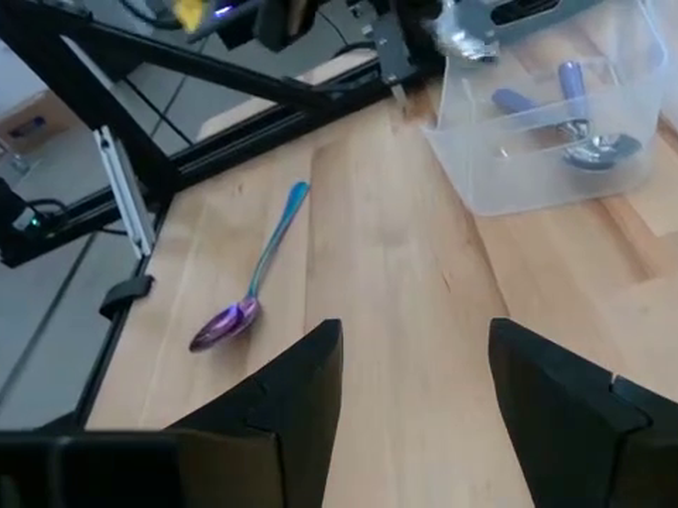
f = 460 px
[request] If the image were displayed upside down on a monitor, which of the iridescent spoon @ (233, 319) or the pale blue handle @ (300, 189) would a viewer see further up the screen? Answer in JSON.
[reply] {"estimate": "the iridescent spoon"}
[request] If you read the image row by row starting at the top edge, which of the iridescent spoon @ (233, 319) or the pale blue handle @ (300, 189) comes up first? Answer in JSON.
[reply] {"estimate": "the pale blue handle"}
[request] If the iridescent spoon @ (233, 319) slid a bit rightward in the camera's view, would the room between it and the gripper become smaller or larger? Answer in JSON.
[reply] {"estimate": "smaller"}
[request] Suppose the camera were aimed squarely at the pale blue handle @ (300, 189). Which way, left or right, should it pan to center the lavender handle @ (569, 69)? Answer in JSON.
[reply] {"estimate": "right"}
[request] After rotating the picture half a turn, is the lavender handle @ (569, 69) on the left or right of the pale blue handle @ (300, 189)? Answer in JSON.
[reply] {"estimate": "left"}
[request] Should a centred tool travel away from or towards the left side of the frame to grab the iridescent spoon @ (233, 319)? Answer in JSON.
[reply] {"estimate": "towards"}
